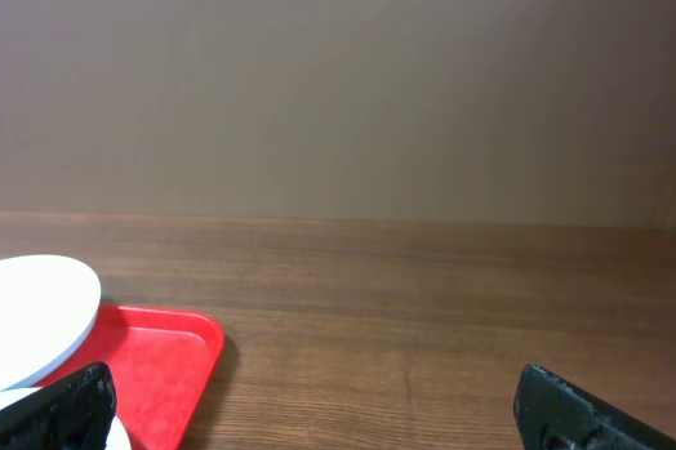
Along the approach axis only, how far from the fingertips to the red tray at (156, 343)? Report lengths in cm. Tell me briefly.

Close to 22.5 centimetres.

side-to-side offset of the red tray at (156, 343) from fingertips
Report lengths in cm. Tell me briefly.

From here, 14.3 centimetres to the left.

